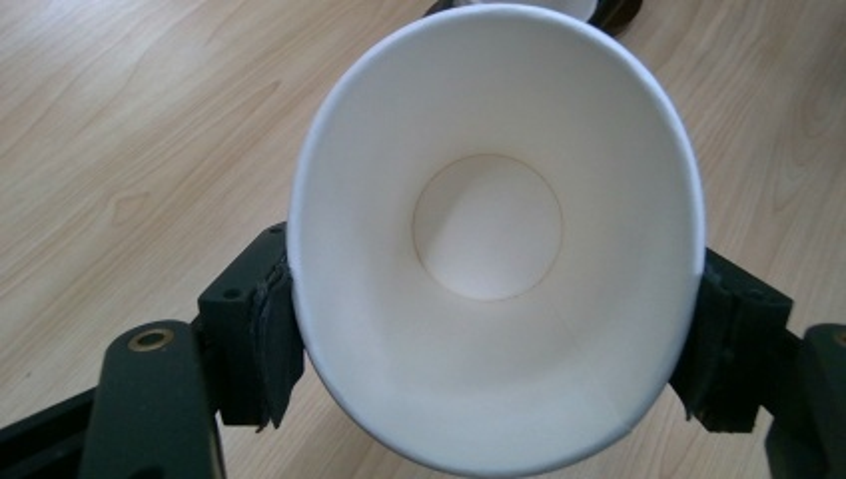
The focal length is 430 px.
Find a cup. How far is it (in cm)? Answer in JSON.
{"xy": [495, 234], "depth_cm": 13.4}
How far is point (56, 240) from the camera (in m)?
0.198
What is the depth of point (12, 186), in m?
0.203
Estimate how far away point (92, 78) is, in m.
0.228
